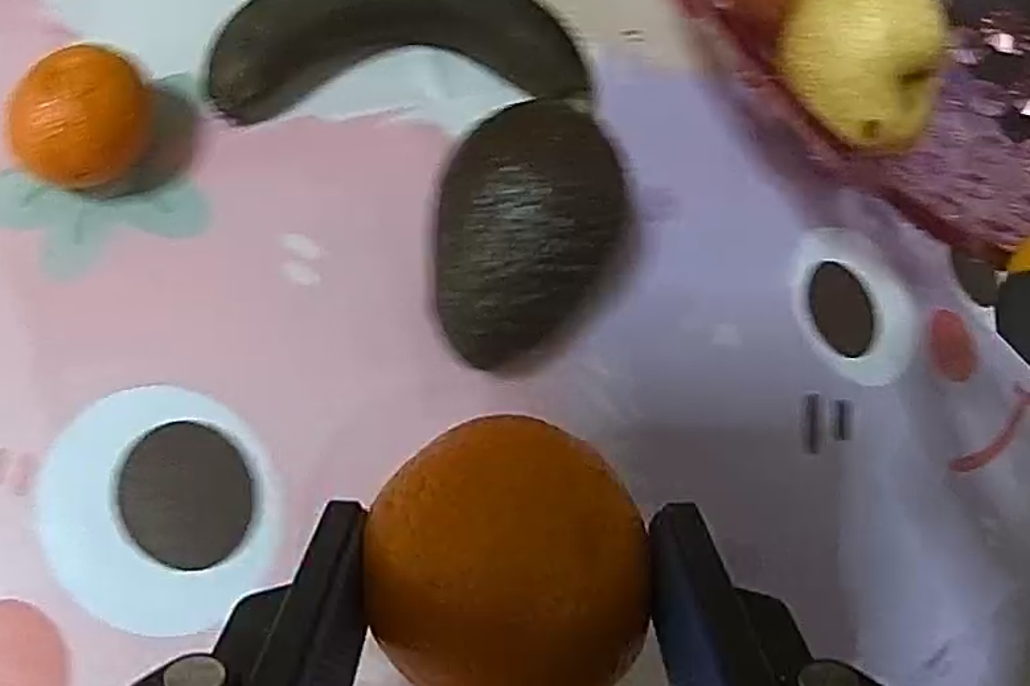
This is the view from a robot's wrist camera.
To set a block down between the yellow pear and the avocado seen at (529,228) in the image, which side of the avocado should it go on, left or right? Answer in JSON. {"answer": "right"}
Coming at the yellow pear from the side opposite the avocado: is that the left or right in the camera image? Answer in JSON. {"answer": "right"}
A scanner reads this picture one horizontal line at a time, beginning with the top line. Which of the yellow pear or the avocado does it reach first? Answer in JSON. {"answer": "the yellow pear"}
